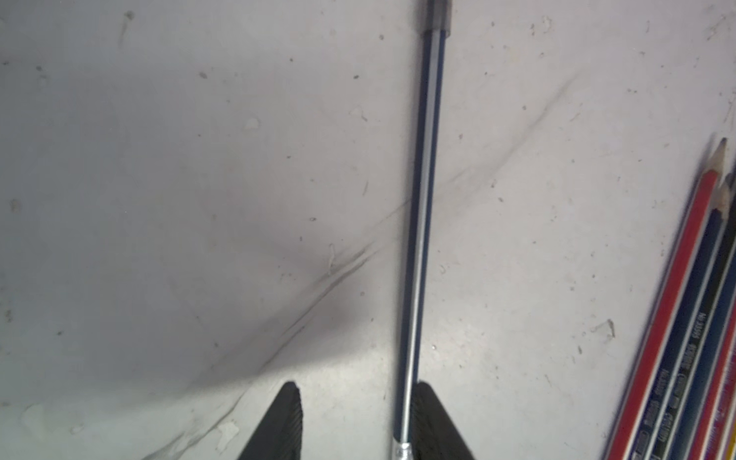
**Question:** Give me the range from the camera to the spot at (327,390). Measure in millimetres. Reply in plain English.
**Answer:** Roughly 124mm.

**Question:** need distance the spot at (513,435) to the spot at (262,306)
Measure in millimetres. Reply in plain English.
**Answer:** Best guess: 117mm.

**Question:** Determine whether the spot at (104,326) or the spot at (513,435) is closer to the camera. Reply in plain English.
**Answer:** The spot at (104,326), by the look of it.

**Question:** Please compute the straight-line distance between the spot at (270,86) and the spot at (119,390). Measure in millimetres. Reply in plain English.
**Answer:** My estimate is 103mm.

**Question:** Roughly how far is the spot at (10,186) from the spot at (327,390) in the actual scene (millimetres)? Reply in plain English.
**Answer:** It's about 114mm.

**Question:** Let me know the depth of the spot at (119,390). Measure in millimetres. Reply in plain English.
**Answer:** Its depth is about 107mm.

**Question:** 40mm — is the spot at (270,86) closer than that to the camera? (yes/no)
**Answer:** No

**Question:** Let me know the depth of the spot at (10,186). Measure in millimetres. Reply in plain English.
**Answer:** Roughly 92mm from the viewpoint.

